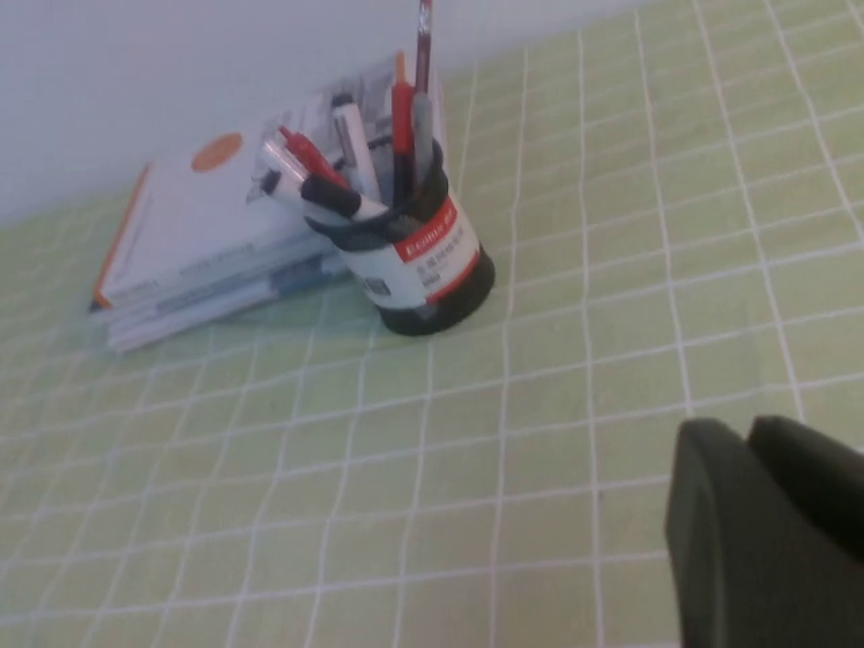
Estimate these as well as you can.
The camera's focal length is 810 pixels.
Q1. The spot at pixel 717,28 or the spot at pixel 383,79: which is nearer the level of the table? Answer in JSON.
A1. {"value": "spot at pixel 717,28"}

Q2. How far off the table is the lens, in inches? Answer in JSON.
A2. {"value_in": 13.0}

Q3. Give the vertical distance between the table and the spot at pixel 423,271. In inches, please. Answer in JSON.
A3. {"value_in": 1.9}

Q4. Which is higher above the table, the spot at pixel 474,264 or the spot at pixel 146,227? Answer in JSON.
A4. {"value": "spot at pixel 146,227"}

